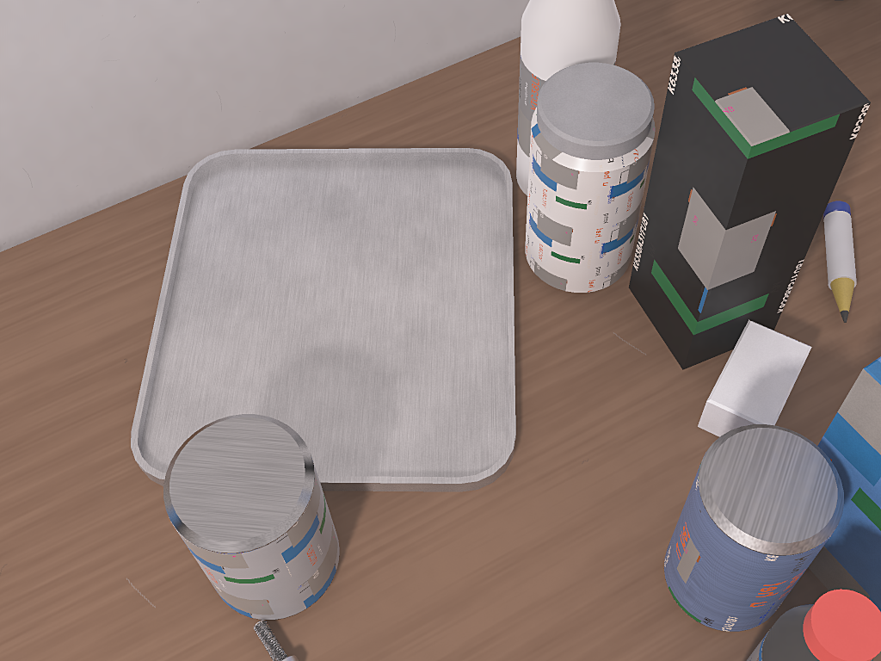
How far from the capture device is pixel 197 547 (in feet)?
1.614

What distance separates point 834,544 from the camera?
1.779 ft

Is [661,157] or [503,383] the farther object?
[503,383]

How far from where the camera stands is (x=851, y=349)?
656mm

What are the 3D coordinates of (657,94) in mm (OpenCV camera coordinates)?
(165, -179, 785)

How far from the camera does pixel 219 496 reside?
0.498m

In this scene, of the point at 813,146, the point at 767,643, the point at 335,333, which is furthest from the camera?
the point at 335,333

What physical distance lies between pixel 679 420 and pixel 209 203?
0.359 metres

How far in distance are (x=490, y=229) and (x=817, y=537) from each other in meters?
0.329

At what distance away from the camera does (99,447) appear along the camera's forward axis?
0.639 meters

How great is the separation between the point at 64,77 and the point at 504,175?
421 millimetres

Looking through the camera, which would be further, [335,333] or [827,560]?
[335,333]

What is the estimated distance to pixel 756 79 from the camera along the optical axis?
504 millimetres

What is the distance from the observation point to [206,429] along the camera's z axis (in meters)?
0.518

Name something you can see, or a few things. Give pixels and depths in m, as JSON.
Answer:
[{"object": "can", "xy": [254, 515], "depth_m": 0.492}, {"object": "bolt", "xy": [271, 642], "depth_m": 0.558}]

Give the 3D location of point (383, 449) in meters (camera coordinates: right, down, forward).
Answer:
(-0.035, 0.072, 0.627)

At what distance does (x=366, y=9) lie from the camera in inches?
39.70

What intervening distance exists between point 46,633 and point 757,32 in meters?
0.498
